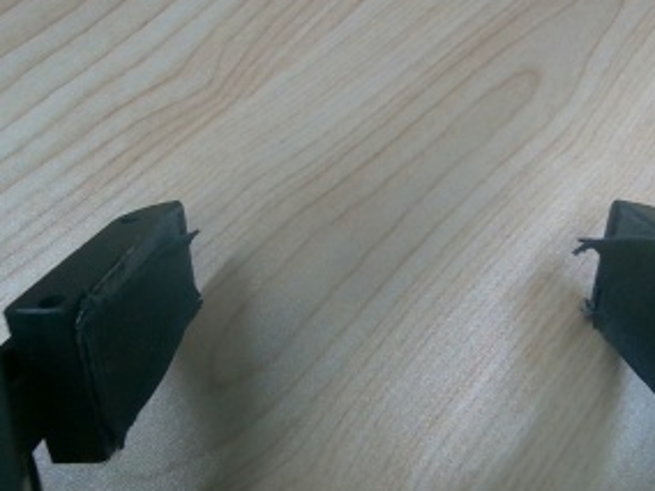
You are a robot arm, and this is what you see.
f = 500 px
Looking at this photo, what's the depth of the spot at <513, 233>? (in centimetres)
10.7

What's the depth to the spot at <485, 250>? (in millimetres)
106

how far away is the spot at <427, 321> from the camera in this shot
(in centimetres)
10.1

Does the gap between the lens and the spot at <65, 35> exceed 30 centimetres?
no

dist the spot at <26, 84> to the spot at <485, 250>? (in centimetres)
11.9

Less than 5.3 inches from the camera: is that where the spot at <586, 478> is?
yes

